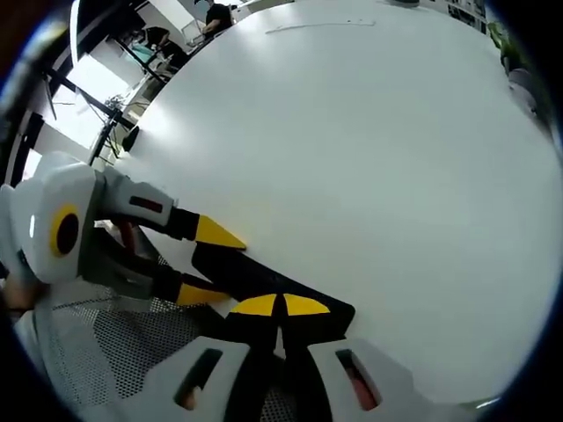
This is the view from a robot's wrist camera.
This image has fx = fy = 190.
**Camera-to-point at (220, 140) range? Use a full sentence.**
From the lens, the point at (220, 140) is about 0.227 m away.

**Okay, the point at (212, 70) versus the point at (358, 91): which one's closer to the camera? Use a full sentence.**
In the depth comparison of the point at (212, 70) and the point at (358, 91), the closer one is the point at (358, 91).

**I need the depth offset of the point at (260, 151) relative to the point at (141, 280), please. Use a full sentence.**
From the camera, the point at (260, 151) is more distant than the point at (141, 280) by 0.085 m.

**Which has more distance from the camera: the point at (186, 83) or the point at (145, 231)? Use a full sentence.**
Between the point at (145, 231) and the point at (186, 83), the more distant from the lens is the point at (186, 83).

